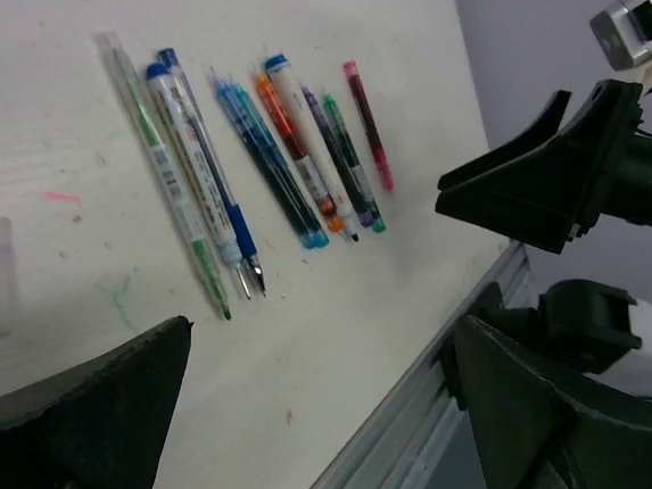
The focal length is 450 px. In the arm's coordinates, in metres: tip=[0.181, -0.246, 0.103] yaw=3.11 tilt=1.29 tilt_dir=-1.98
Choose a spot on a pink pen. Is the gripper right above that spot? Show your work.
Pink pen: pixel (349, 67)
Going straight down, the gripper lands at: (167, 335)
Gap right in the picture ≈ 0.133 m
Gap up in the picture ≈ 0.225 m
Picture right, in the arm's axes = (cos(yaw), sin(yaw)) = (cos(3.11), sin(3.11)) = (-1.000, 0.032)
Picture up, in the arm's axes = (-sin(yaw), cos(yaw)) = (-0.032, -1.000)
Move = gap right × picture right + gap up × picture up = 0.133 × (-1.000, 0.032) + 0.225 × (-0.032, -1.000) = (-0.140, -0.221) m
New position = tip + move = (0.181, -0.246) + (-0.140, -0.221) = (0.041, -0.467) m
Distance to move = √((-0.140)² + (-0.221)²) = 0.262 m
Lined up (within 0.02 m)? 0.262 ≥ 0.02, so no
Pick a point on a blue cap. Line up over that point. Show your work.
Blue cap: pixel (167, 56)
Going straight down, the gripper lands at: (167, 335)
Gap right in the picture ≈ -0.022 m
Gap up in the picture ≈ 0.134 m
Picture right, in the arm's axes = (cos(yaw), sin(yaw)) = (cos(3.11), sin(3.11)) = (-1.000, 0.032)
Picture up, in the arm's axes = (-sin(yaw), cos(yaw)) = (-0.032, -1.000)
Move = gap right × picture right + gap up × picture up = -0.022 × (-1.000, 0.032) + 0.134 × (-0.032, -1.000) = (0.018, -0.135) m
New position = tip + move = (0.181, -0.246) + (0.018, -0.135) = (0.199, -0.381) m
Distance to move = √(0.018² + (-0.135)²) = 0.136 m
Lined up already (within 0.02 m)? 0.136 ≥ 0.02, so no
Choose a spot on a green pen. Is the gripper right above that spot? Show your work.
Green pen: pixel (182, 206)
Going straight down, the gripper lands at: (167, 335)
Gap right in the picture ≈ -0.005 m, after correcting for the viewing angle (in raw pixels, the point is right of the landing spot)
Gap up in the picture ≈ 0.060 m
Picture right, in the arm's axes = (cos(yaw), sin(yaw)) = (cos(3.11), sin(3.11)) = (-1.000, 0.032)
Picture up, in the arm's axes = (-sin(yaw), cos(yaw)) = (-0.032, -1.000)
Move = gap right × picture right + gap up × picture up = -0.005 × (-1.000, 0.032) + 0.060 × (-0.032, -1.000) = (0.003, -0.060) m
New position = tip + move = (0.181, -0.246) + (0.003, -0.060) = (0.184, -0.306) m
Distance to move = √(0.003² + (-0.060)²) = 0.060 m
Lined up (within 0.02 m)? 0.060 ≥ 0.02, so no
